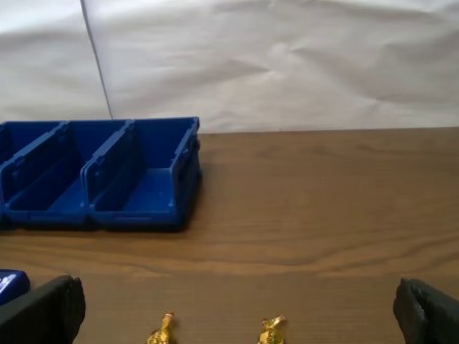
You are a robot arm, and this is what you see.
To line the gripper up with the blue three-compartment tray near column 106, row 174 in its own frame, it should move 6.4 in to the left and 4.2 in down.
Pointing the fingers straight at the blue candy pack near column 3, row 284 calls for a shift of 8.4 in to the left and 5.8 in down.
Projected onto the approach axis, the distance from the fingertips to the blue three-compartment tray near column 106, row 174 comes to 10.4 in.
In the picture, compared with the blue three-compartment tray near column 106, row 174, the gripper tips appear lower.
